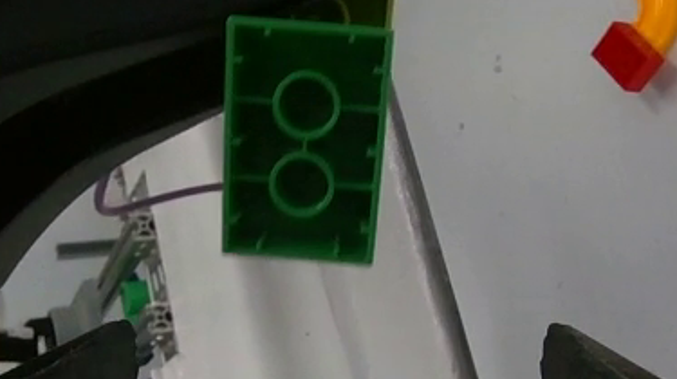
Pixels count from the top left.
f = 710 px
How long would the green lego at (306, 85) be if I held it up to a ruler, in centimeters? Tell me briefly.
From one end to the other, the green lego at (306, 85) is roughly 4.6 cm.
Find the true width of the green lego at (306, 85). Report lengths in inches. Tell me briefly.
Width-wise, the green lego at (306, 85) comes in at 1.2 in.
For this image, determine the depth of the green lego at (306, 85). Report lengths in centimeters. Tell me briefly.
In this image, the depth of the green lego at (306, 85) is roughly 14.3 cm.
